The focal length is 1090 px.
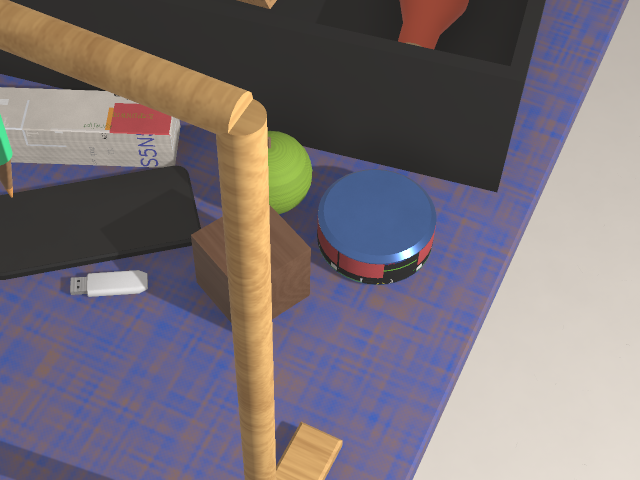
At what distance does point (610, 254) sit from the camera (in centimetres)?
154.9

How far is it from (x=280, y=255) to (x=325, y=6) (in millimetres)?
311

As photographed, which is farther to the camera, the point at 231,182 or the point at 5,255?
the point at 5,255

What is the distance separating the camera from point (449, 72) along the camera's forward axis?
2.454ft

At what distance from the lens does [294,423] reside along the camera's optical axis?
71.4 cm

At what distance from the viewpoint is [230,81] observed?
82.0 centimetres

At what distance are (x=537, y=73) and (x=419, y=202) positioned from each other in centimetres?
20.3

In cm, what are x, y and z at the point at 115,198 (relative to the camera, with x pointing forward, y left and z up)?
(81.0, 15.3, 3.1)

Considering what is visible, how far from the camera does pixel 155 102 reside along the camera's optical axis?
0.354m

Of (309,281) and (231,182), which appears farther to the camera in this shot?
(309,281)

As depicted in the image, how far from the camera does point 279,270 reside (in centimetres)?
71.9

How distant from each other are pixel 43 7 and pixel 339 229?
282 mm

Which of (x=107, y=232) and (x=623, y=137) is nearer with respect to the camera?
(x=107, y=232)

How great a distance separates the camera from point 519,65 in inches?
29.30

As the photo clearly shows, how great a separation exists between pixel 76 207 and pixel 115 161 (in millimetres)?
52

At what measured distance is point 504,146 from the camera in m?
0.790

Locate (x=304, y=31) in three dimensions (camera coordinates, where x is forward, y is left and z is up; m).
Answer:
(0.759, 0.011, 0.146)
